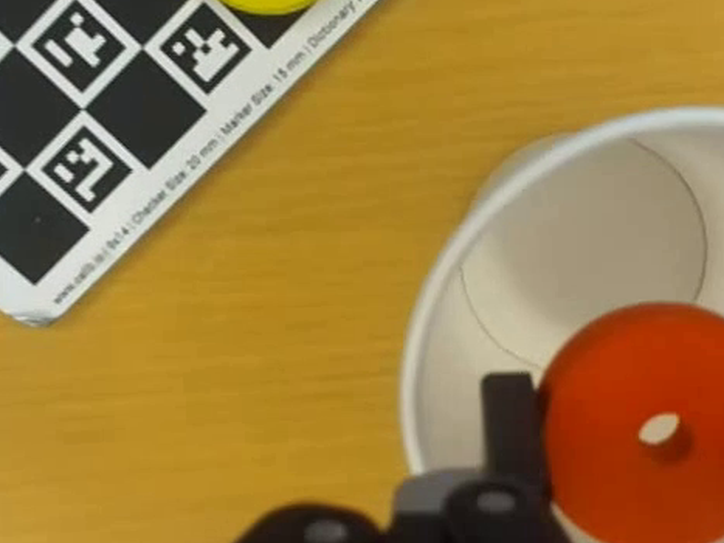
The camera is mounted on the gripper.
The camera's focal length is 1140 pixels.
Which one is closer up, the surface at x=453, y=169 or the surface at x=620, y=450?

the surface at x=620, y=450

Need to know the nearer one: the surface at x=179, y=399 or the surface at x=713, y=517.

the surface at x=713, y=517

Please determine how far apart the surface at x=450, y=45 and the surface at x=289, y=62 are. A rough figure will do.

about 39 mm

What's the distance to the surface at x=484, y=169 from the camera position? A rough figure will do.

about 278 mm

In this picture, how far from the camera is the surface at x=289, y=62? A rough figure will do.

about 267 mm

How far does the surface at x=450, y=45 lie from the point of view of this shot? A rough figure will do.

about 271 mm

